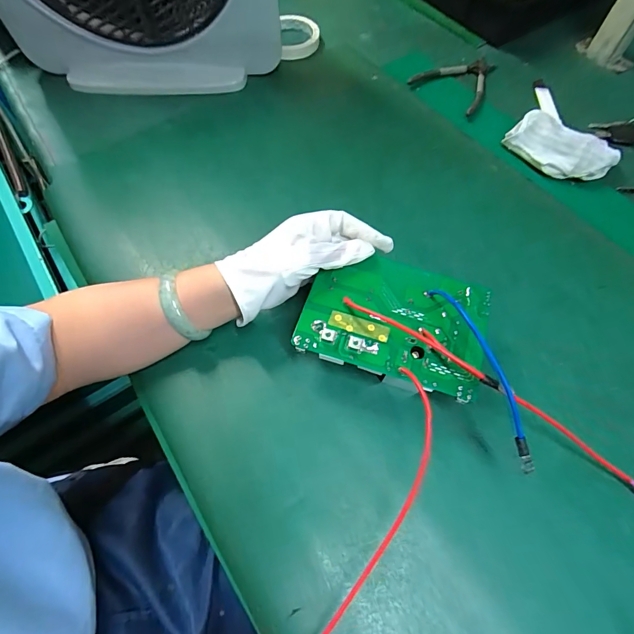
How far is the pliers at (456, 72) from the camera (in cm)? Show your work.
Edges: (413, 75), (477, 111)
Real size across the view ≈ 10.9 cm
Apparent size = √((477 − 413)² + (111 − 75)²) = 73 px
Focal length ≈ 380 px
Depth = focal length × real size / apparent size = 380 × 10.9 / 73 = 56.7 cm
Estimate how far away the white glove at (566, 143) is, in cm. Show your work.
Edges: (511, 128), (606, 174)
Real size across the view ≈ 13.4 cm
Apparent size = √((606 − 511)² + (174 − 128)²) = 106 px
Depth = focal length × real size / apparent size = 380 × 13.4 / 106 = 48.0 cm
